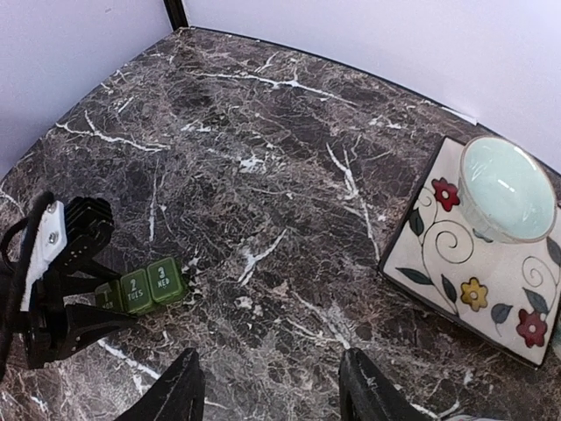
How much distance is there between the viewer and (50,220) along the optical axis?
0.509 feet

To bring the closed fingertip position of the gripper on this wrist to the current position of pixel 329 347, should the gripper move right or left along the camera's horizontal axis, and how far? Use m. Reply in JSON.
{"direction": "right", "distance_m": 0.049}

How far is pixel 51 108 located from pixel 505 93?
782 mm

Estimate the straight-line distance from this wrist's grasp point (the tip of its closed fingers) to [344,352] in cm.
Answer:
16.9

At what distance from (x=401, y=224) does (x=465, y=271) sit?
0.270 feet

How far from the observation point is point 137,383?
0.754 ft

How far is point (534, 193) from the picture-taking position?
22.9 cm

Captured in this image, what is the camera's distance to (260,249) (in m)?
0.291

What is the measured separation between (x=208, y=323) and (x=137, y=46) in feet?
2.015

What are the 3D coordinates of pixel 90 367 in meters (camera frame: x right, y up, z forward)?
(-0.183, -0.157, 0.238)

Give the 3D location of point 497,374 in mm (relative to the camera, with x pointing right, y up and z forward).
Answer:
(214, -155, 200)

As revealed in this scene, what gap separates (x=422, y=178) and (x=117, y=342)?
358 millimetres

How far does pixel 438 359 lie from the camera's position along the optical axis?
8.65 inches

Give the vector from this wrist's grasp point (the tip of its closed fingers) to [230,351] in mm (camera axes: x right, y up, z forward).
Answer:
(-37, -71, 150)

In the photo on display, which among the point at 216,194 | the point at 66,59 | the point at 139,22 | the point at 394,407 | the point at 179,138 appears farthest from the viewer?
the point at 139,22

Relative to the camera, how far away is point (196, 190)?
0.334 m

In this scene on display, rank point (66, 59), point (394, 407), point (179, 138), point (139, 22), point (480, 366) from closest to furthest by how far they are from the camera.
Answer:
point (394, 407)
point (480, 366)
point (179, 138)
point (66, 59)
point (139, 22)

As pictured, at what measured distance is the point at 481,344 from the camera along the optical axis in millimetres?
219

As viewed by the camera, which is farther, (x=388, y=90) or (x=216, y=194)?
(x=388, y=90)

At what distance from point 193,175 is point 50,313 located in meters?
0.223

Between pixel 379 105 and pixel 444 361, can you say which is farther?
pixel 379 105

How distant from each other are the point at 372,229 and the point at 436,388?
0.550 feet

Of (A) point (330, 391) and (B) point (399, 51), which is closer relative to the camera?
(A) point (330, 391)

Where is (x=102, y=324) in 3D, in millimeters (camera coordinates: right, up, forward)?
(-133, -90, 200)

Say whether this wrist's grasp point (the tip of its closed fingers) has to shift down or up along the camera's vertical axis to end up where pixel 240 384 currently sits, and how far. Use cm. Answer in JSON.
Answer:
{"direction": "down", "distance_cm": 9.7}

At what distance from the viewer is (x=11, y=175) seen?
0.392 m

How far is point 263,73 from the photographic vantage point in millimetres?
437
